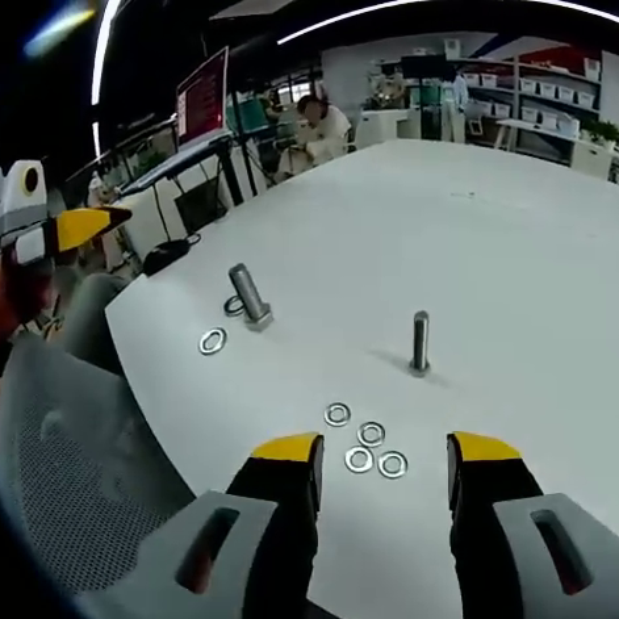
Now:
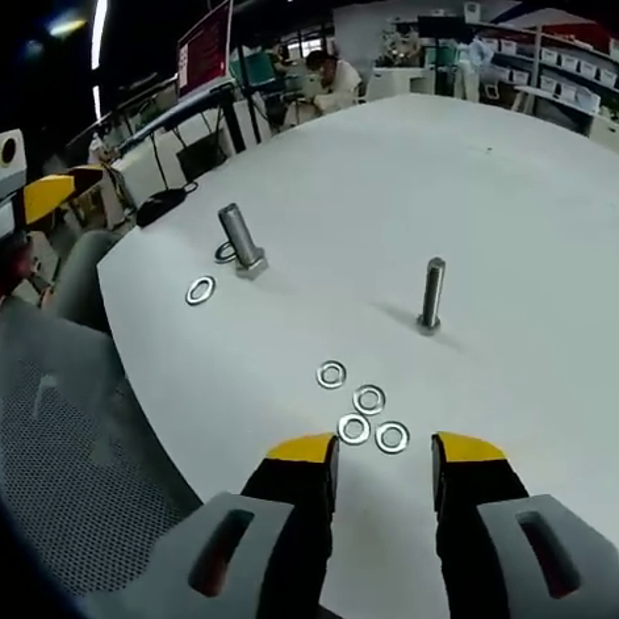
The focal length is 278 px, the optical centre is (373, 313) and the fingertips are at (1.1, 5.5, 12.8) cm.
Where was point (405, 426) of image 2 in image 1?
[403, 455]
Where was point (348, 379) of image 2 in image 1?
[352, 417]
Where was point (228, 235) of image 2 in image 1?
[237, 291]
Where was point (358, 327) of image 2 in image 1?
[357, 373]
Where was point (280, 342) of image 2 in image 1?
[289, 388]
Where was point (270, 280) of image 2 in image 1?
[275, 332]
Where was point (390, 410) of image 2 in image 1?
[390, 442]
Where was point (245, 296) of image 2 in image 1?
[253, 347]
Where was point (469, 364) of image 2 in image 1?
[458, 399]
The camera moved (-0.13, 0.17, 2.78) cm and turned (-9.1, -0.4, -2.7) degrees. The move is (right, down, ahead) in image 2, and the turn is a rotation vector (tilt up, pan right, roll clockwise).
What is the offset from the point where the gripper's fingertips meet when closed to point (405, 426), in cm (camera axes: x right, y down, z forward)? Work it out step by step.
In image 1: (403, 455)
Lens distortion: too large to triangulate
Depth by eye ≈ 15.0 cm
Right of the camera ≈ 1.8 cm
Down from the camera ≈ 6.5 cm
Offset = (right, down, depth) − fingertips = (1.8, 6.5, 15.0) − (1.1, 5.5, 12.8) = (0.7, 1.0, 2.2) cm
Is that point where the fingertips would close? no
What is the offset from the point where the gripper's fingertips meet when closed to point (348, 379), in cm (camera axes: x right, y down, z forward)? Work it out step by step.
In image 1: (352, 417)
Lens distortion: too large to triangulate
Depth by eye ≈ 17.0 cm
Right of the camera = (x − centre x) × depth / focal length = (348 − 373) × 17.0 / 278 = -1.5 cm
Down from the camera = (y − centre y) × depth / focal length = (379 − 313) × 17.0 / 278 = 4.0 cm
Offset = (right, down, depth) − fingertips = (-1.5, 4.0, 17.0) − (1.1, 5.5, 12.8) = (-2.6, -1.5, 4.2) cm
Is that point where the fingertips would close? no
